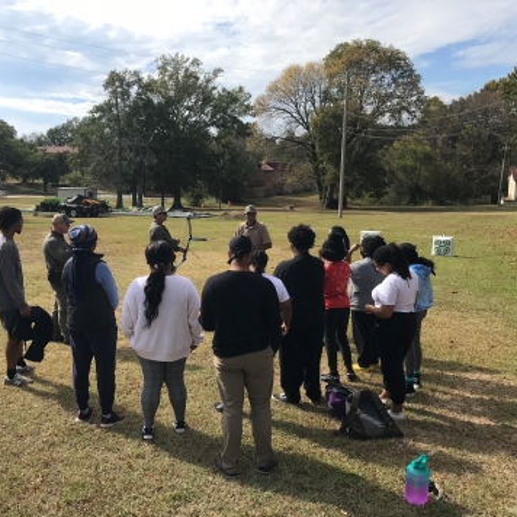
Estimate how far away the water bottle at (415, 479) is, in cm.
328.5
